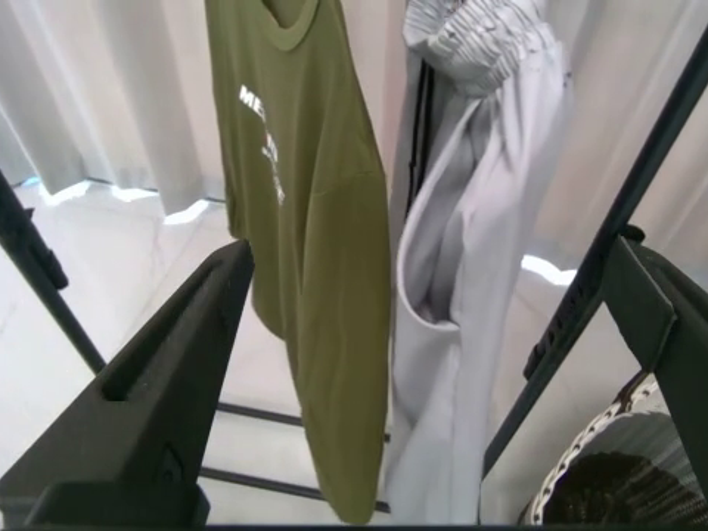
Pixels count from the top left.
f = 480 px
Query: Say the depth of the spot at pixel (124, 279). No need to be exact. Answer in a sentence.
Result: The picture puts the spot at pixel (124, 279) at a depth of 4 ft.
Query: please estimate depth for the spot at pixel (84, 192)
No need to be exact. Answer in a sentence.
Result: The depth of the spot at pixel (84, 192) is 5 ft.
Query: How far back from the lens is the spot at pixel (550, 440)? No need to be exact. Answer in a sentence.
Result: Measured from the camera, the spot at pixel (550, 440) is 4 ft away.
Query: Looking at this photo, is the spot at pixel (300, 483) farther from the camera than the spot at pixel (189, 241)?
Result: no
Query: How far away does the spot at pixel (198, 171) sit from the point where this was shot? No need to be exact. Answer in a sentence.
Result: The spot at pixel (198, 171) is at a depth of 5 ft.
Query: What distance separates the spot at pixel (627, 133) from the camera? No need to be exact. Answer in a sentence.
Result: Along the camera's viewing axis, the spot at pixel (627, 133) is 3 ft out.
